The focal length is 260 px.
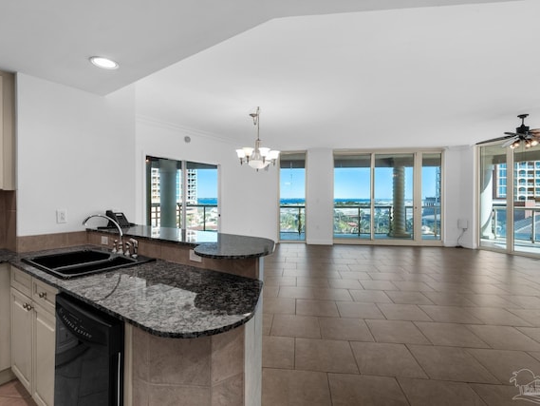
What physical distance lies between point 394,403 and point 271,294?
191cm

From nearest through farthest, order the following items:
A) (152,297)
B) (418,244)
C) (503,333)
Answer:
(152,297), (503,333), (418,244)

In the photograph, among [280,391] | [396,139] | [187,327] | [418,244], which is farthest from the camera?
[418,244]

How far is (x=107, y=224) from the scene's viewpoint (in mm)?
2505

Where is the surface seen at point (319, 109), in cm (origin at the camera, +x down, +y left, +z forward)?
(-141, -74, 399)

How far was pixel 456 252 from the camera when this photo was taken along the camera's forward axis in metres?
6.16

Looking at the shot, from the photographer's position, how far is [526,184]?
5722 mm

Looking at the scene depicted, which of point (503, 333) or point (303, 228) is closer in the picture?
point (503, 333)

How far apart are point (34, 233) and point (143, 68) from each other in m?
1.61

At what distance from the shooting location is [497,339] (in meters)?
2.42

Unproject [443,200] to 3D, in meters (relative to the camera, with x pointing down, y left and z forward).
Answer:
(-0.08, -4.57, 6.99)

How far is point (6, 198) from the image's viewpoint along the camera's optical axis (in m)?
2.19

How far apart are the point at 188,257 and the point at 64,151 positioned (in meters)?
1.62

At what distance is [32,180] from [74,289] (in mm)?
1446

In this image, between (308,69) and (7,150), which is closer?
(7,150)

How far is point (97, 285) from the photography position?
1314 mm

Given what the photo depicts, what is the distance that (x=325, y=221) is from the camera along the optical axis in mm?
7126

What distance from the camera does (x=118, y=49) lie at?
5.68 ft

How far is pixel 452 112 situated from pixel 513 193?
3.33 m

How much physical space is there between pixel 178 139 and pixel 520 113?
18.6ft

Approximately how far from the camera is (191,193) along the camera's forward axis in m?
5.25

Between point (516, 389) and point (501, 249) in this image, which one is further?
point (501, 249)

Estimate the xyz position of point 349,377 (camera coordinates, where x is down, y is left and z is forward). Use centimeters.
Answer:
(127, -58, 193)
